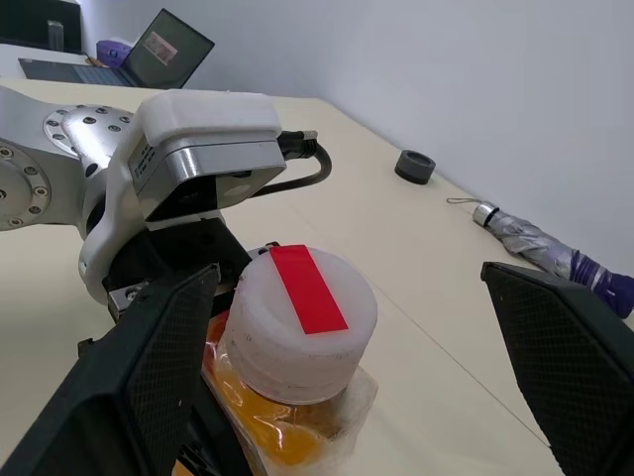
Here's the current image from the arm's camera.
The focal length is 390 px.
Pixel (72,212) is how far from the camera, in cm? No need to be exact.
21
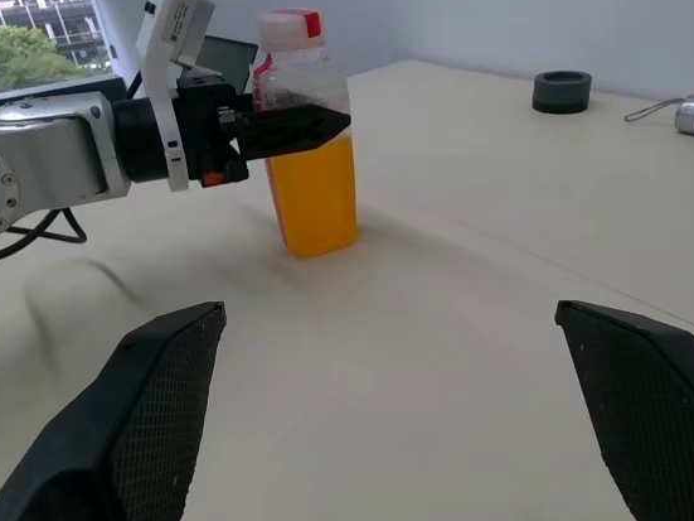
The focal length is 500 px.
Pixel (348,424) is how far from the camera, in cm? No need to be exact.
24
